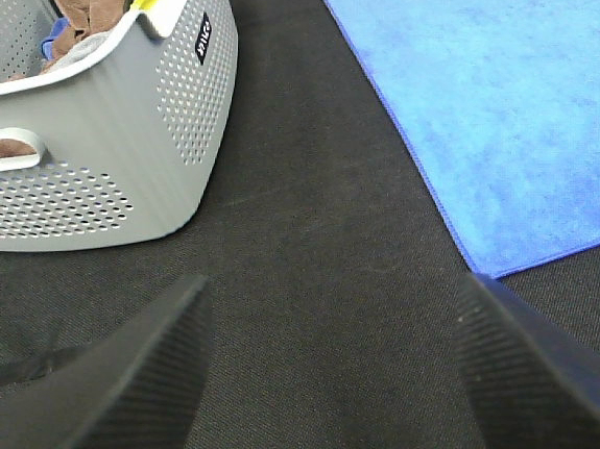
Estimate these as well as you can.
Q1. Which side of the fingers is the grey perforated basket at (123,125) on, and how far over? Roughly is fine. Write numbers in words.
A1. Left: fourteen centimetres.

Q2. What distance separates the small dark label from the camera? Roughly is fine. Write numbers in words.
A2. Forty-eight centimetres.

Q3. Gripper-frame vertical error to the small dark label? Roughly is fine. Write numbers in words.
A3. Up: three centimetres.

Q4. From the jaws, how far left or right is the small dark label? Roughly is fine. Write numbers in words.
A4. Left: eleven centimetres.

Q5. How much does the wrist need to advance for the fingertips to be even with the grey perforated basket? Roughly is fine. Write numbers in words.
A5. Twenty-four centimetres.

